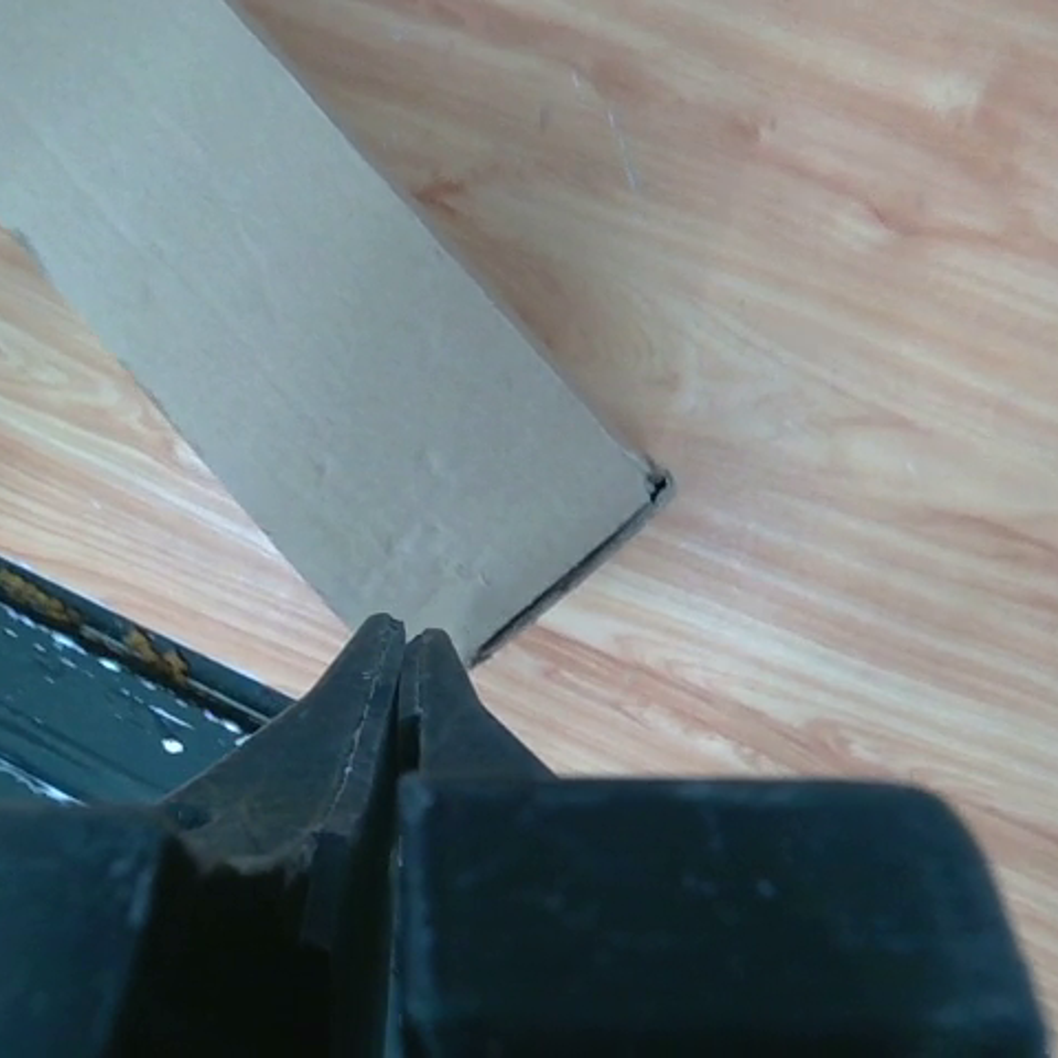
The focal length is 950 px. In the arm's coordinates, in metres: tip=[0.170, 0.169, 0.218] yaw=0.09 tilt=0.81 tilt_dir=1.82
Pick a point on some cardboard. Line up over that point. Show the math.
Cardboard: pixel (364, 395)
Going straight down, the gripper lands at: (527, 525)
Error right in the picture ≈ -0.013 m
Error up in the picture ≈ 0.039 m
Picture right, in the arm's axes = (cos(yaw), sin(yaw)) = (cos(0.09), sin(0.09)) = (0.996, 0.090)
Picture up, in the arm's axes = (-sin(yaw), cos(yaw)) = (-0.090, 0.996)
Move = error right · picture right + error up · picture up = -0.013 · (0.996, 0.090) + 0.039 · (-0.090, 0.996) = (-0.016, 0.038) m
Goal = tip + move = (0.170, 0.169) + (-0.016, 0.038) = (0.154, 0.207) m
Length of the move = √((-0.016)² + 0.038²) = 0.041 m
Lined up before the move (within 0.02 m)? 0.041 ≥ 0.02, so no
